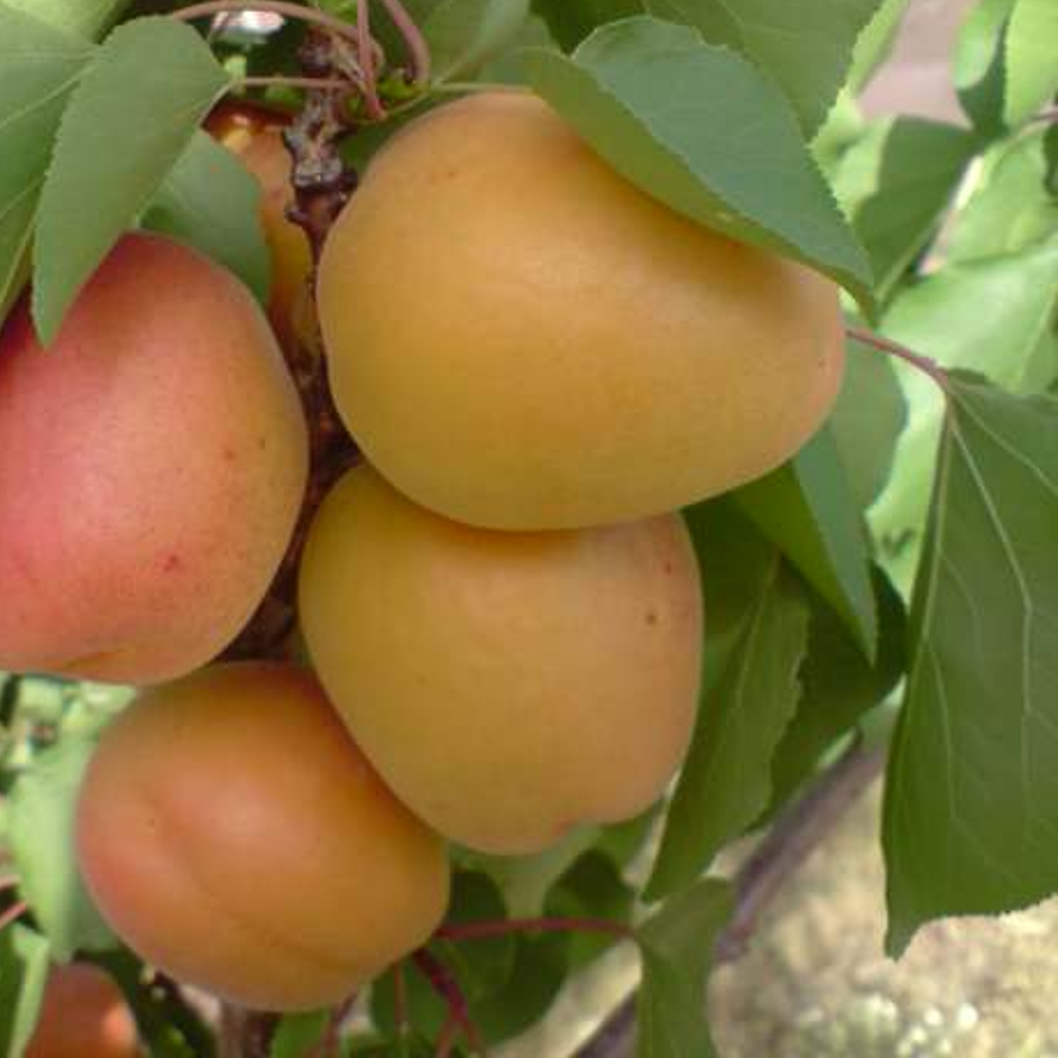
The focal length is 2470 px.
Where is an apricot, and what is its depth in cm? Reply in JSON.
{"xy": [558, 333], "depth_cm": 23.8}
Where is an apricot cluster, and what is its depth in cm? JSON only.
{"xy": [406, 558], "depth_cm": 26.8}
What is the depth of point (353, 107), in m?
0.270
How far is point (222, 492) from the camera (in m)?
0.256
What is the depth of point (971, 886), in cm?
29.2
